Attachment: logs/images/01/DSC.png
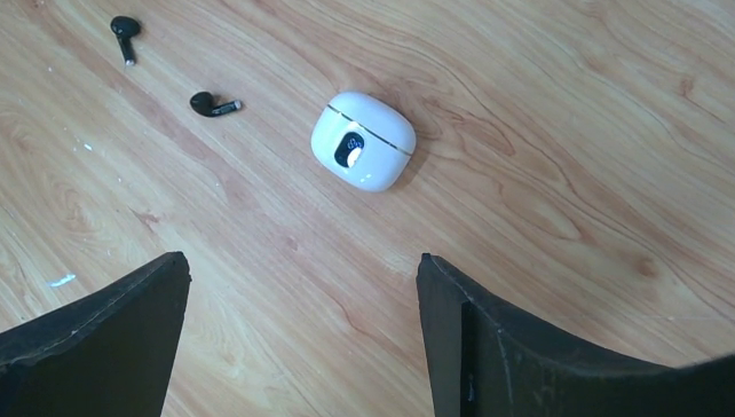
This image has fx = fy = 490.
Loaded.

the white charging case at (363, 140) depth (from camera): 25 cm
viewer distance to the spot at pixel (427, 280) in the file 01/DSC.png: 13 cm
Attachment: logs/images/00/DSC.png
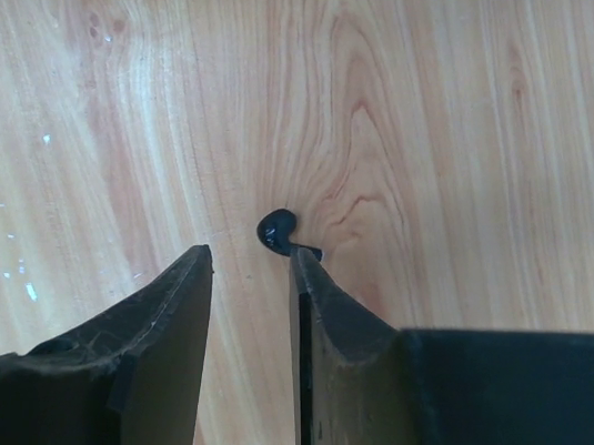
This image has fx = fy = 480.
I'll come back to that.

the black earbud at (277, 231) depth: 21 cm
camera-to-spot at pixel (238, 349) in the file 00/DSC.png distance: 22 cm
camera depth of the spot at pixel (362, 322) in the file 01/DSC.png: 29 cm
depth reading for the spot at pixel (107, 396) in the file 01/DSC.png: 9 cm
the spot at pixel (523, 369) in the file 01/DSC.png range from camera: 7 cm
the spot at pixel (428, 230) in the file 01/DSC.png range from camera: 27 cm
